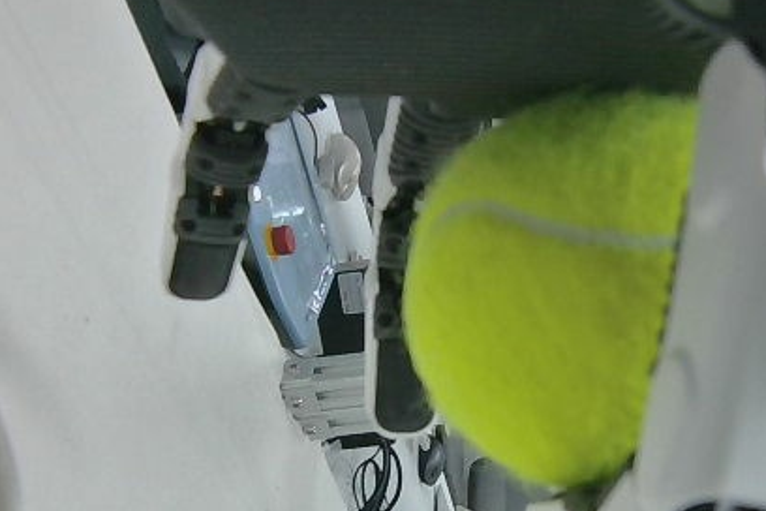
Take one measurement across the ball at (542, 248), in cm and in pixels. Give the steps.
Physical size ≈ 4.8 cm
Endpoints: (506, 466), (568, 97)
Size in the image = √((568 − 506)² + (466 − 97)²) = 374 px
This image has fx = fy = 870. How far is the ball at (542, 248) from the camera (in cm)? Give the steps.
Depth = focal length × physical size ÷ size in the image = 870 × 4.8 ÷ 374 = 11.2 cm
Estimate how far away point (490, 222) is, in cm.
10.6
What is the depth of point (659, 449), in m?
0.084
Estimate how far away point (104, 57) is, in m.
0.458
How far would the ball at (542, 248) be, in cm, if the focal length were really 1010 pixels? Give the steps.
Depth = focal length × physical size ÷ size in the image = 1010 × 4.8 ÷ 374 = 13.0 cm
